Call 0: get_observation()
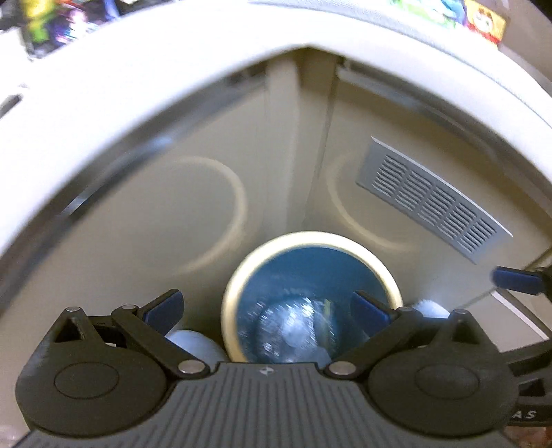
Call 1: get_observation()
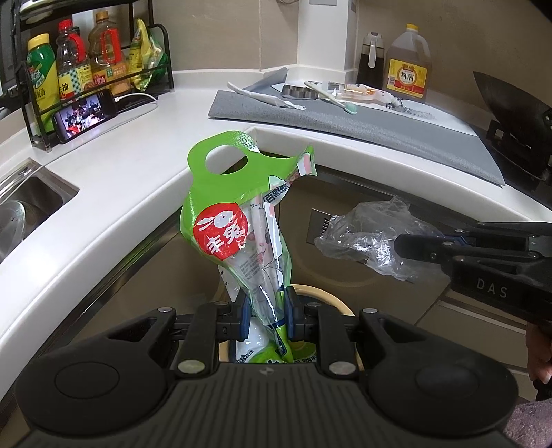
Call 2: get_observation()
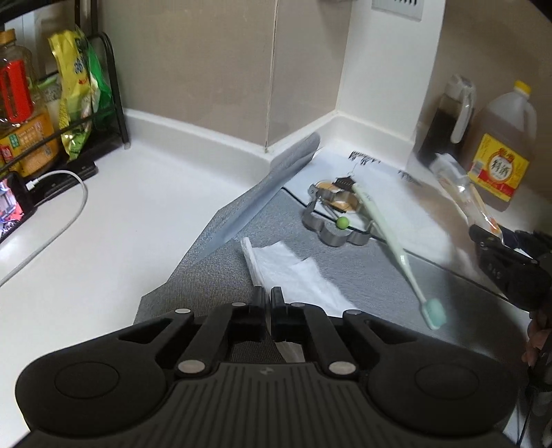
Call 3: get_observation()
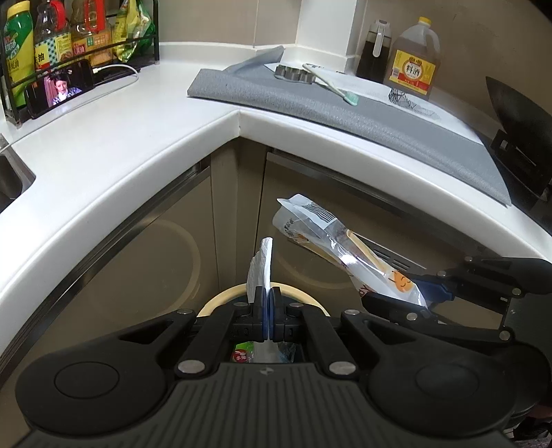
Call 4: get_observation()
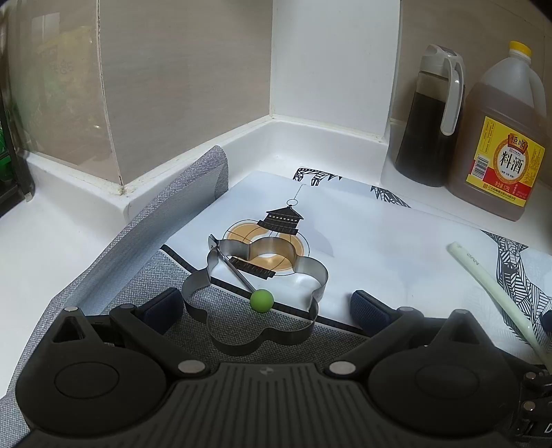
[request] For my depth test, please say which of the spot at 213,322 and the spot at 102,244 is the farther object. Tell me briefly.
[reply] It's the spot at 102,244.
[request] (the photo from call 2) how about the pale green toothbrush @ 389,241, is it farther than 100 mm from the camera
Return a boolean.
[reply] true
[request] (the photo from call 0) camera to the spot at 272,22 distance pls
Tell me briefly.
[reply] The spot at 272,22 sits about 183 mm away.
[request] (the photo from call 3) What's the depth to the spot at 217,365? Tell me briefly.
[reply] It's about 62 mm away.
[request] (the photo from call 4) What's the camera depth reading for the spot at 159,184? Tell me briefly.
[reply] It's roughly 172 mm from the lens.
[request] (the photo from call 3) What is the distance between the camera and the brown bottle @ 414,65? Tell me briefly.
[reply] I'd say 506 mm.
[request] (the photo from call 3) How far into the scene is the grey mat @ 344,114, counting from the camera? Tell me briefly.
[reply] That's 292 mm.
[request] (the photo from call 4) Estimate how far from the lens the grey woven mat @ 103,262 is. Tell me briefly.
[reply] That's 138 mm.
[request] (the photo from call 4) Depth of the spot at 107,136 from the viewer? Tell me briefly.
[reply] 136 mm from the camera.
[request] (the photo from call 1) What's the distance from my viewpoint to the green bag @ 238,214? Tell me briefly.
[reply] About 159 mm from the camera.
